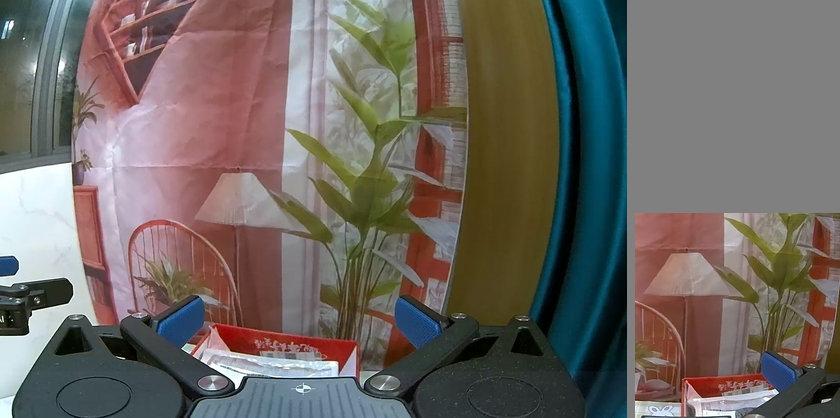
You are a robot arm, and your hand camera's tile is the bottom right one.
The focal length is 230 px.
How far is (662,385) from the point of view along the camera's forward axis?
2.347ft

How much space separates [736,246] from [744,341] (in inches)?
11.73

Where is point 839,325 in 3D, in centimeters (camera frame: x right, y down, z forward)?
(37.9, 4.2, 79.3)

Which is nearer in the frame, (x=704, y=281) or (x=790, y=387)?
(x=790, y=387)

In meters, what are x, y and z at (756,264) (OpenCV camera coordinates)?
(0.058, -0.142, 0.645)

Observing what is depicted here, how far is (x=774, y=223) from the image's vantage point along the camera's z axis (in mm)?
614

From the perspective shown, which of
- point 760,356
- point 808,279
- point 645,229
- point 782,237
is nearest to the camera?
point 645,229

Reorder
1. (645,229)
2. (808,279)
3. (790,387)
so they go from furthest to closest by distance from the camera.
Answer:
(808,279)
(645,229)
(790,387)

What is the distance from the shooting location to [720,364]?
0.747 metres

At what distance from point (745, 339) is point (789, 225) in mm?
372

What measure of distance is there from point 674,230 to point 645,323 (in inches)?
11.16

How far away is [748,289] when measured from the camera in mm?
667

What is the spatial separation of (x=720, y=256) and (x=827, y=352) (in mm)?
499

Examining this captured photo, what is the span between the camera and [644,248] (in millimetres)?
575

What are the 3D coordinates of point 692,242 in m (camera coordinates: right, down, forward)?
(-0.117, -0.196, 0.587)

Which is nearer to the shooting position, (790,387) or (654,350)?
(790,387)

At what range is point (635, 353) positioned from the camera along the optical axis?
2.151 ft

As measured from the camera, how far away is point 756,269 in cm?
65.0

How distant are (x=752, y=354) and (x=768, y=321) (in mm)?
127

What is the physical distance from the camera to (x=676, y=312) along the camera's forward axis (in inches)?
25.12

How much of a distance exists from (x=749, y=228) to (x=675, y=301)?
0.958ft

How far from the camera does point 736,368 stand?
771 millimetres
